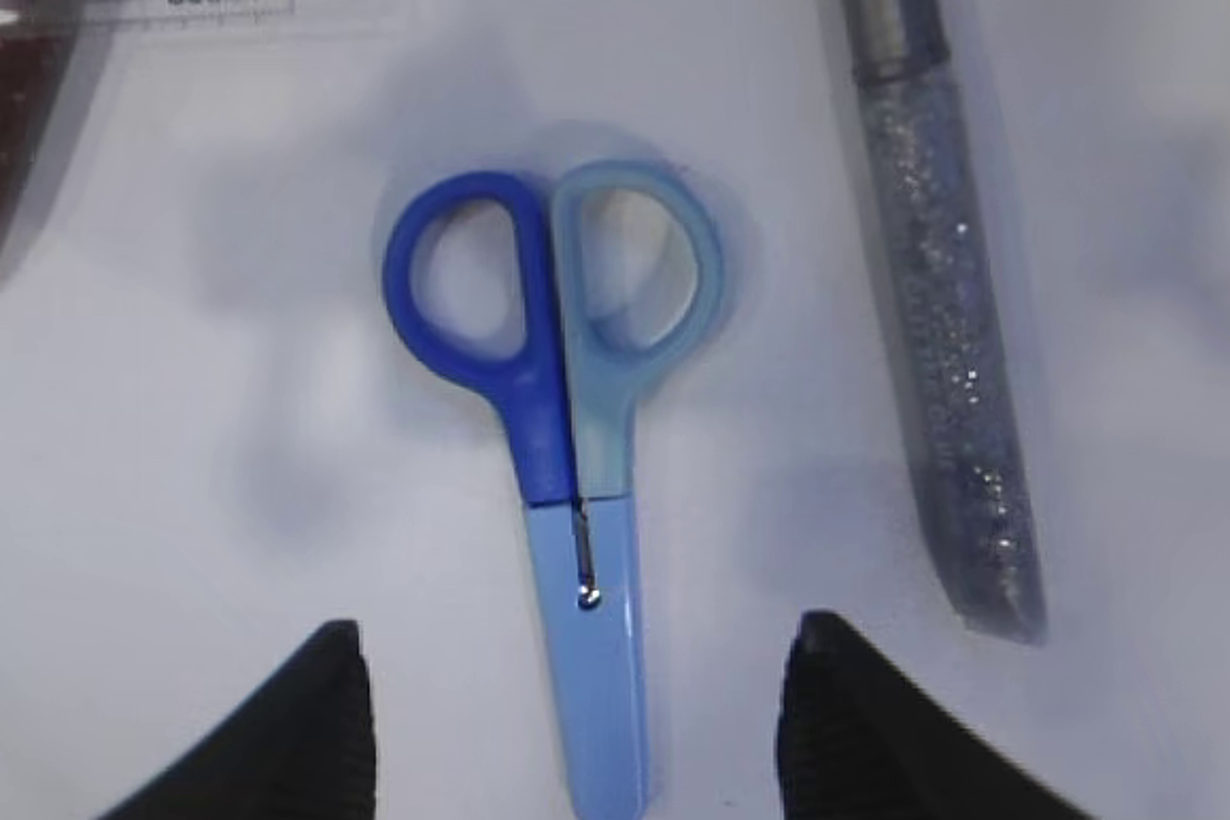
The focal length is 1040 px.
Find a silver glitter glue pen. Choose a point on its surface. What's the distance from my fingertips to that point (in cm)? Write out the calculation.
Where the fingertips would meet: pixel (572, 645), depth ≈ 12.1 cm
Silver glitter glue pen: pixel (944, 298), depth ≈ 16.1 cm
Forward = object depth - fingertip depth = 16.1 - 12.1 = 4.0 cm
Right of the fingertips ≈ 5.7 cm
Down from the fingertips ≈ -4.5 cm
Straight-line distance = √(forward² + right² + down²) = √(4.0² + 5.7² + (-4.5)²) = 8.3 cm
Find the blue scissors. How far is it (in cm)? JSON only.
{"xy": [568, 468], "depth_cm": 17.3}
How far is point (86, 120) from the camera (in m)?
0.16
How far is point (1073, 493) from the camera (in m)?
0.18
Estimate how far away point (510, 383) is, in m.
0.17
